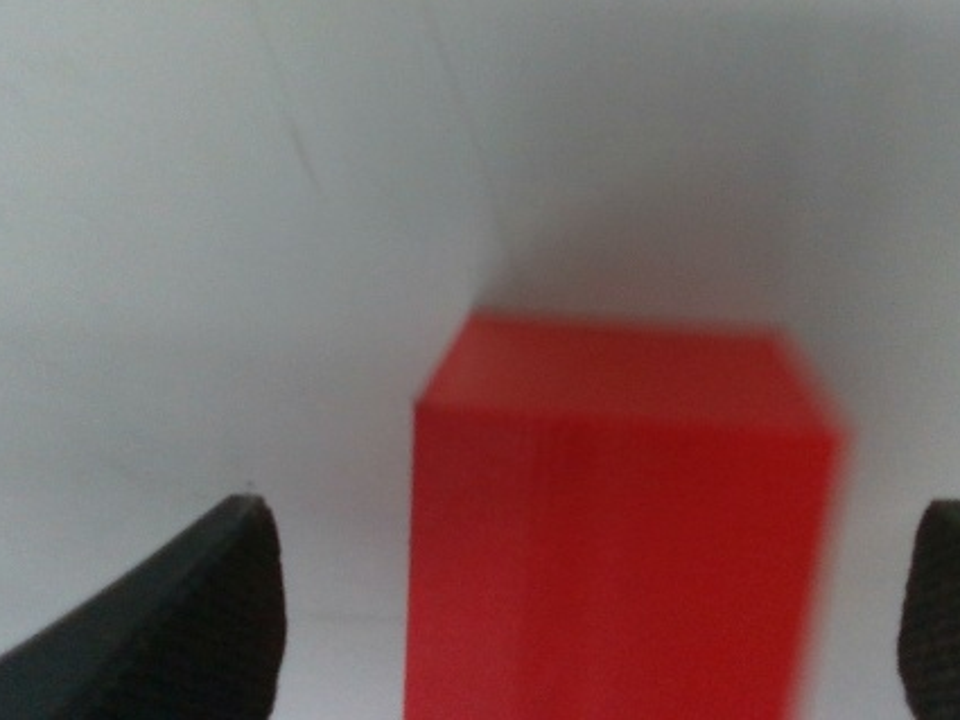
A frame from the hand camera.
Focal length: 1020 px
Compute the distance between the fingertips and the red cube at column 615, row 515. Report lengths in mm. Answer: 16 millimetres.
